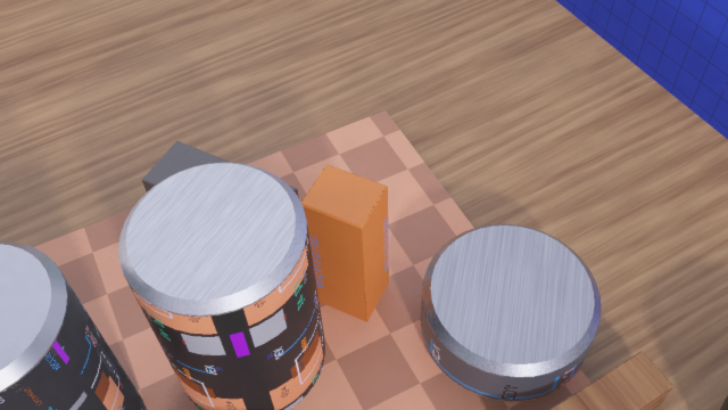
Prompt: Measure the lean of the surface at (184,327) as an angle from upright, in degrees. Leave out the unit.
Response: 0

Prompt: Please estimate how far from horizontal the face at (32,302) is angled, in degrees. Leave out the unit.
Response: 0

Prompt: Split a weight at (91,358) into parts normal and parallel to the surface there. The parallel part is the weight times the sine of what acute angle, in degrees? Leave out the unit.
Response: 90

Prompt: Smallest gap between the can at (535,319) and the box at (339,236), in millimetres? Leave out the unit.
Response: 21

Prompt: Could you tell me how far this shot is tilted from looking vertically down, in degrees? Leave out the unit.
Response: 38

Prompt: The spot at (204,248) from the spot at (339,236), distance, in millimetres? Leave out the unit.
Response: 71

